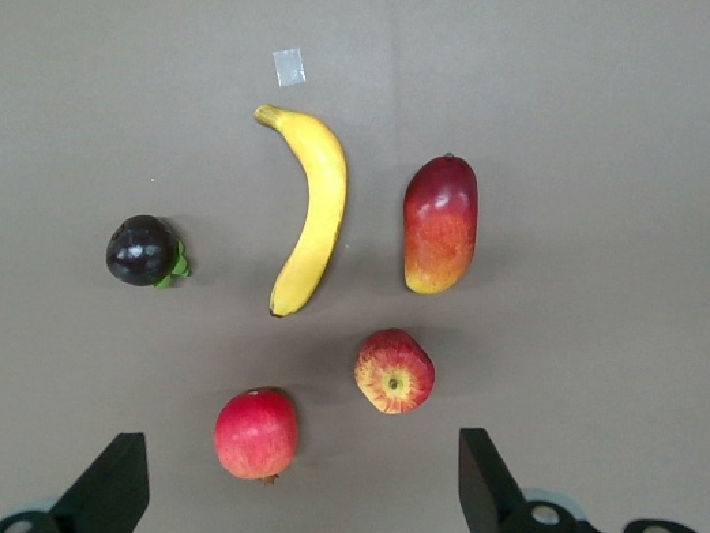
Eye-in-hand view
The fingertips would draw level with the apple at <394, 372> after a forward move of 28.1 cm.
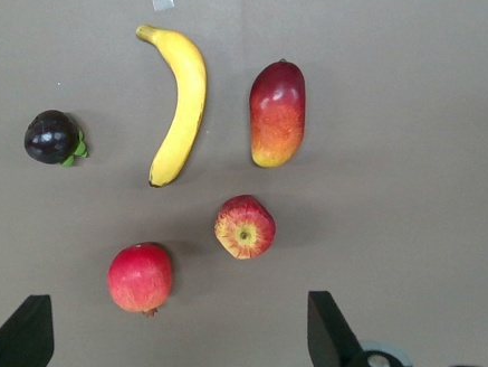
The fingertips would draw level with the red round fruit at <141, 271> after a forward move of 32.4 cm.
